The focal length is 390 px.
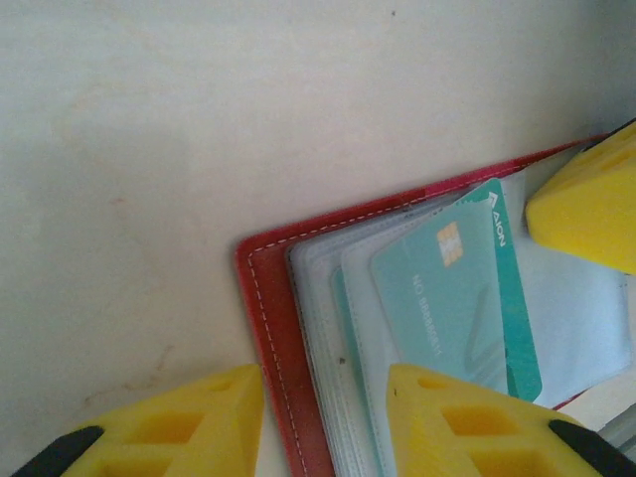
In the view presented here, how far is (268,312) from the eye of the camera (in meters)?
0.099

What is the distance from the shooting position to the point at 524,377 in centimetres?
13.6

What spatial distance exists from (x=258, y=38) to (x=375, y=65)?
3.3 centimetres

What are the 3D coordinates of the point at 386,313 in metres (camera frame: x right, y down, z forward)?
(0.018, 0.020, 0.103)

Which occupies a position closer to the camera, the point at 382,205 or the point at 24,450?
the point at 24,450

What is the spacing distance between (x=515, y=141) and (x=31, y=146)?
0.451 feet

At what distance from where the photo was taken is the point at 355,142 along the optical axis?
105 mm

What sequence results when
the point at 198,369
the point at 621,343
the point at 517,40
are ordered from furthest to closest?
the point at 621,343 → the point at 517,40 → the point at 198,369

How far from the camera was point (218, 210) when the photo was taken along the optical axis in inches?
3.61

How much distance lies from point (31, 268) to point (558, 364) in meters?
0.177

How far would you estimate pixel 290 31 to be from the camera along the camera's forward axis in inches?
3.67

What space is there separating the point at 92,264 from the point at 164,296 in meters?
0.016

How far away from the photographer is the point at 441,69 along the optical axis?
0.115m

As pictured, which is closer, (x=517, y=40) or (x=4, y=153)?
(x=4, y=153)

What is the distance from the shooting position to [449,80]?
11.7cm

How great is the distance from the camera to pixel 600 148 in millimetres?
133

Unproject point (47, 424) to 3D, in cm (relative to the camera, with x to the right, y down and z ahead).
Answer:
(-5.8, 4.0, 8.2)
